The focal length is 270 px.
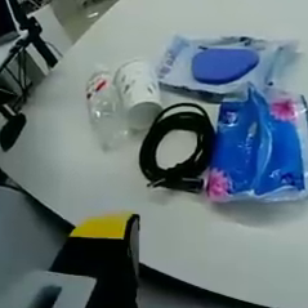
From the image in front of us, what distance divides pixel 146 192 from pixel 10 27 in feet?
1.94

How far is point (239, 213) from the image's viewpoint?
0.832 ft

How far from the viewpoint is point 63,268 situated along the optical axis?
0.273ft

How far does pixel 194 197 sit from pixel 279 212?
0.302ft

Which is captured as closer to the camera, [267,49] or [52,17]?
[267,49]

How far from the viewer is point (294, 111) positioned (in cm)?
27.5

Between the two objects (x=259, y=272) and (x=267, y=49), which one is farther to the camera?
(x=267, y=49)

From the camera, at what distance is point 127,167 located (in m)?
0.37

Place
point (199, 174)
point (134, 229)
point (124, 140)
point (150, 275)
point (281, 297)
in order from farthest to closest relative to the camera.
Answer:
point (124, 140)
point (199, 174)
point (150, 275)
point (281, 297)
point (134, 229)

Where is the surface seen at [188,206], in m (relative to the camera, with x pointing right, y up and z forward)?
(0.035, -0.057, 0.287)

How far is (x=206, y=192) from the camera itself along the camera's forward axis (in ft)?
0.90

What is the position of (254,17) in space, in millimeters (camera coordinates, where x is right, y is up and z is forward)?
(175, 248, 424)

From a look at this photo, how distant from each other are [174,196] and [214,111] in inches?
4.88

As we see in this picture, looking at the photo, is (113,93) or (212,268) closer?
(212,268)

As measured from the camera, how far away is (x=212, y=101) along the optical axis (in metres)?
0.36

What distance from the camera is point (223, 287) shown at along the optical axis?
222 millimetres

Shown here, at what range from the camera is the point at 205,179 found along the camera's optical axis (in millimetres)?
293

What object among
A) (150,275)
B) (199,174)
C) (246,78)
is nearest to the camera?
(150,275)

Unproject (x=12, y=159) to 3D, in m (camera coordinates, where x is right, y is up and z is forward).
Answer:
(-0.330, -0.027, 0.566)

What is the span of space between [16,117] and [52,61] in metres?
0.30

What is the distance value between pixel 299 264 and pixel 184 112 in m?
0.24

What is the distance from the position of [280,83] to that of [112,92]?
0.24m

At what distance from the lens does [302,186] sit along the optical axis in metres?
0.21
